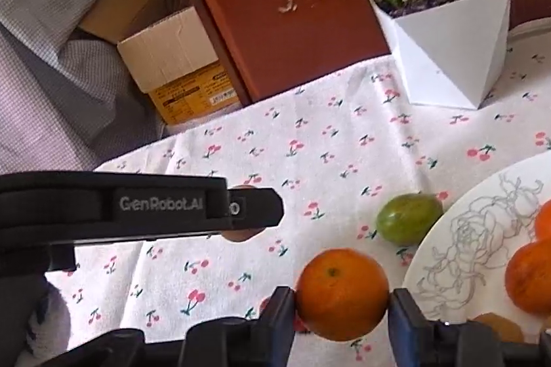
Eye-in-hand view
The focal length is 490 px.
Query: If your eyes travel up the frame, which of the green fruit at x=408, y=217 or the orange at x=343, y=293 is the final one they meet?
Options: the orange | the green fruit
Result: the green fruit
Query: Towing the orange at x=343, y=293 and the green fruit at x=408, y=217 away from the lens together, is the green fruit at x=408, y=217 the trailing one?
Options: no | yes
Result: no
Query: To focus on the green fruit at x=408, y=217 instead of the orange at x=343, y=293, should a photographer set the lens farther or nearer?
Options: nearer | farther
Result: farther
